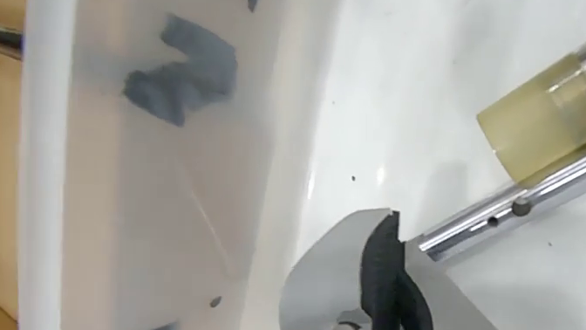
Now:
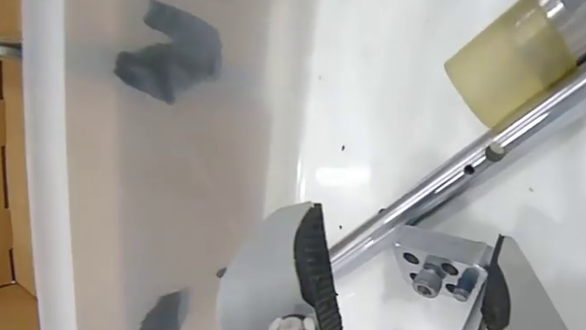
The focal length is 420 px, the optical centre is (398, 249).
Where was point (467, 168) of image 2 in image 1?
[490, 219]
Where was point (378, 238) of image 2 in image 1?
hidden
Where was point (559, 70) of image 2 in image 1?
out of view
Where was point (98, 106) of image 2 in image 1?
[97, 126]
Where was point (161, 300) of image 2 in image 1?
out of view
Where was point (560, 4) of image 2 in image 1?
out of view
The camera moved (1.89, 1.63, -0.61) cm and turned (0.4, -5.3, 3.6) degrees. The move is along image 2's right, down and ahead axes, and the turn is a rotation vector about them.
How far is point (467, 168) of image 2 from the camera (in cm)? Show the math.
Match in image 1: (490, 219)
Lens distortion: small
Without the rotation = (490, 219) rotated by (-0.4, 5.3, -3.6) degrees = (530, 214)
Disparity in x = 530 - 467 = 63 px
Pixels from centre = 530 - 398 = 132 px
Depth = (focal length * move right - pixels from centre * move ahead) / disparity = (420 * 1.89 - 132 * (-0.61)) / 63 = (793.8 - (-80.52)) / 63 = 874.32 / 63 = 13.9 cm
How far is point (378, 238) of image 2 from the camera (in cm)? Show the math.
Match in image 1: hidden, so can't triangulate
Depth: about 17.0 cm
